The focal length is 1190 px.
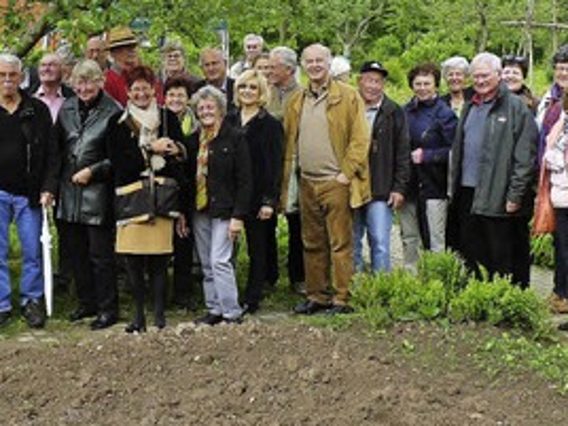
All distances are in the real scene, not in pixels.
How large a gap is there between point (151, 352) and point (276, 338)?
27.6 inches

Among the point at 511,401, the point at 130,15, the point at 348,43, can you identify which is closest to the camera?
the point at 511,401

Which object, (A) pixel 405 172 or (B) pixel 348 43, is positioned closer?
(A) pixel 405 172

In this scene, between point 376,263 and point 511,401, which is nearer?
point 511,401

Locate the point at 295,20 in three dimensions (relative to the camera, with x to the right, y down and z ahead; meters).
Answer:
(0.09, -1.58, 9.74)

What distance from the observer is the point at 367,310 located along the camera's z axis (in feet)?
24.2

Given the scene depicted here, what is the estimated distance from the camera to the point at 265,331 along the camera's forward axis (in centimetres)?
659

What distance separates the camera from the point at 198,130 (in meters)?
8.03

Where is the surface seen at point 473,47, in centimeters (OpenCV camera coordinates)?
(413, -362, 2638)

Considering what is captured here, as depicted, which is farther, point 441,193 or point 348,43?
point 348,43

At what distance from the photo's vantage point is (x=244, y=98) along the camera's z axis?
7.98 meters

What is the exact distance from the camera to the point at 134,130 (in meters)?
7.71

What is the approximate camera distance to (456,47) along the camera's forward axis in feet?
82.0

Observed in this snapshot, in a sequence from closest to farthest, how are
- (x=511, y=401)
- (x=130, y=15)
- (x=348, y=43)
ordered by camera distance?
(x=511, y=401)
(x=130, y=15)
(x=348, y=43)

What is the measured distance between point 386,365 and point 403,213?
2.91 m

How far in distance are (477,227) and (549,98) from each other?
3.38 ft

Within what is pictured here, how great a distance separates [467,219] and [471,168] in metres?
0.44

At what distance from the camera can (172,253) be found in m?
8.38

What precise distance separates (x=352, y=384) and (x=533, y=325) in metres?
2.04

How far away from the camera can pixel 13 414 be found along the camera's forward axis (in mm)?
5361

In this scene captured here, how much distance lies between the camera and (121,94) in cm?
902

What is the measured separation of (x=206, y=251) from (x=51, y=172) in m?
1.18

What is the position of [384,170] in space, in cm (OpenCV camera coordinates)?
(70, -29, 833)
